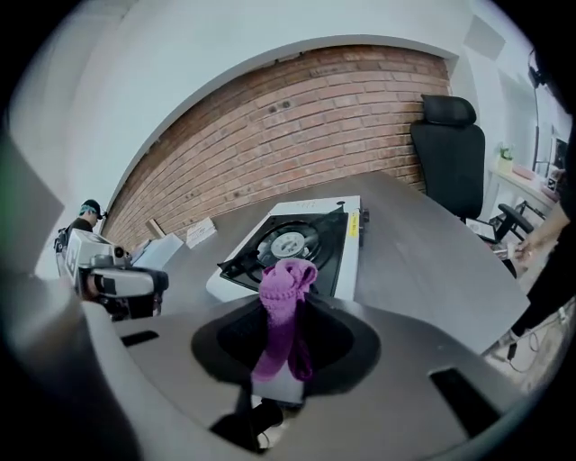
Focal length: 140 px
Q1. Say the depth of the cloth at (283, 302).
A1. The scene depth at the cloth at (283, 302) is 8.5 cm.

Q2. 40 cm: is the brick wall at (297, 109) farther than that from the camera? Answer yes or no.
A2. yes

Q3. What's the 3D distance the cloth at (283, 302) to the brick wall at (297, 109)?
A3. The vector from the cloth at (283, 302) to the brick wall at (297, 109) has a length of 77.6 cm.

